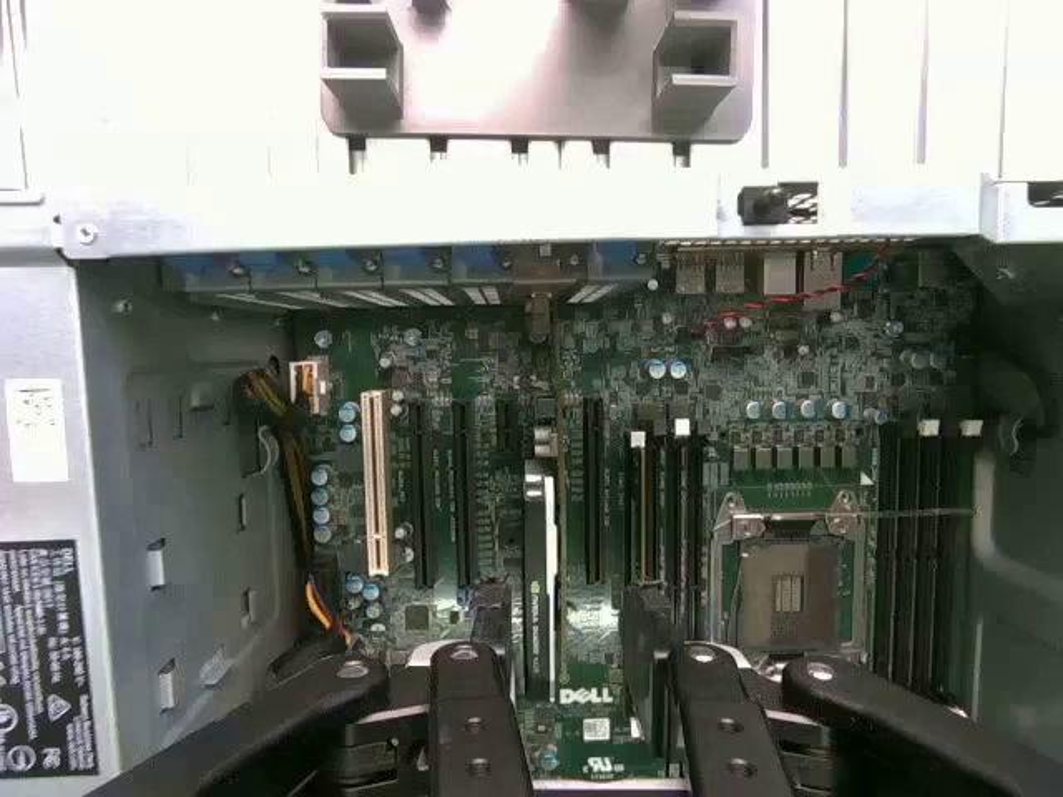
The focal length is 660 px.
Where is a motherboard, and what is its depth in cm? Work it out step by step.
Position in the image: (676, 430)
Edges: (320, 563), (894, 480)
Span in pixels = √((894 − 320)² + (563 − 480)²) = 580 px
Physical span ≈ 27.6 cm
Depth = focal length × physical span / span in pixels = 660 × 27.6 / 580 = 31.4 cm
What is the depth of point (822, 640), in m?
0.321
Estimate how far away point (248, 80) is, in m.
0.313
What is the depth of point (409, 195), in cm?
15.4
